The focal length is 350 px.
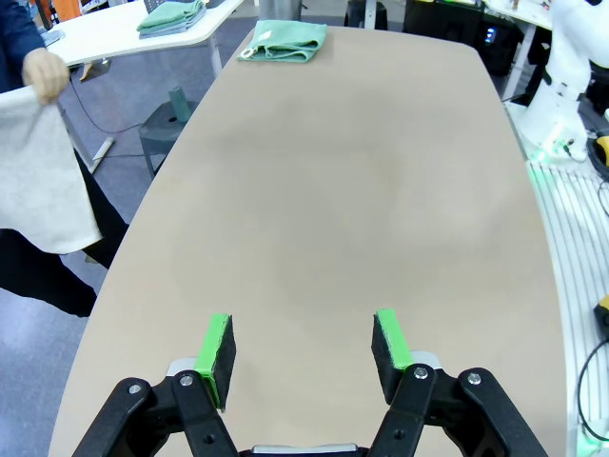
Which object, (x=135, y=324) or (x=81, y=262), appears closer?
(x=135, y=324)

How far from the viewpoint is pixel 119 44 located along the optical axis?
2.857 ft

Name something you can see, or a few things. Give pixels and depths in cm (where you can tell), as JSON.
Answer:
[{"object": "mint green towel", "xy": [284, 40], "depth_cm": 68.5}, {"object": "cream-white towel", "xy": [43, 171]}]

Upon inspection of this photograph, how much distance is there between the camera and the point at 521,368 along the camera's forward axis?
31.9 cm

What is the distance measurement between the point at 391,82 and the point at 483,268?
1.377 ft

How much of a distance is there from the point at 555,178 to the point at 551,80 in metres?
0.23

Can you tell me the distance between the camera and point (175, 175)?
50.2 centimetres

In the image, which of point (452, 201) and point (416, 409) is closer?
point (416, 409)

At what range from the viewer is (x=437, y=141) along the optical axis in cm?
52.4

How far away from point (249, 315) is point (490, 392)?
0.32m

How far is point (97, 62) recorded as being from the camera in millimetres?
2744

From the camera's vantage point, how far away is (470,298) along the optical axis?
373 mm

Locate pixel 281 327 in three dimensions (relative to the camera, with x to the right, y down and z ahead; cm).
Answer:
(-2.4, 10.0, 36.6)

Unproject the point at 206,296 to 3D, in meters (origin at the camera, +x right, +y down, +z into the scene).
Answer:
(-0.113, 0.072, 0.388)

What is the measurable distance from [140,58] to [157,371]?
322.1cm

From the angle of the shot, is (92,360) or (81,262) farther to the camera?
(81,262)

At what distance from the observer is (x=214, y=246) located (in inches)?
16.83

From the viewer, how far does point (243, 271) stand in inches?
15.94
